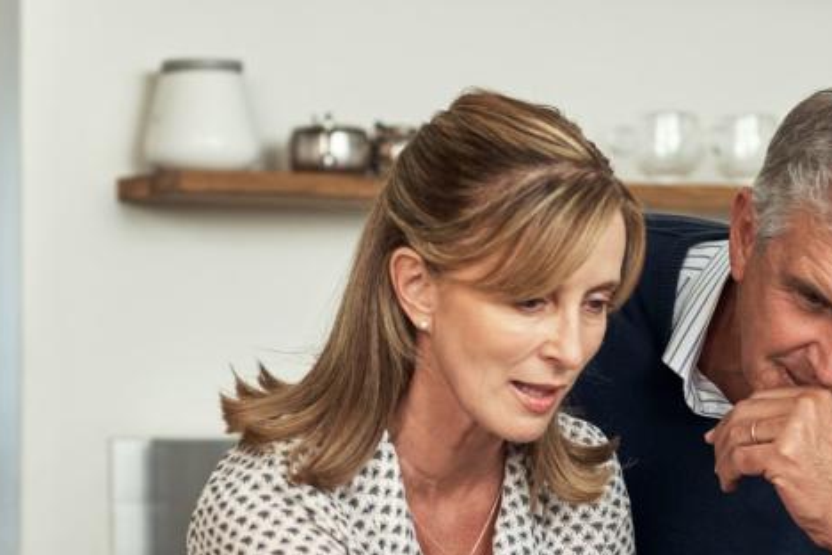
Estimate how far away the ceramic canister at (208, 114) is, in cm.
358.6
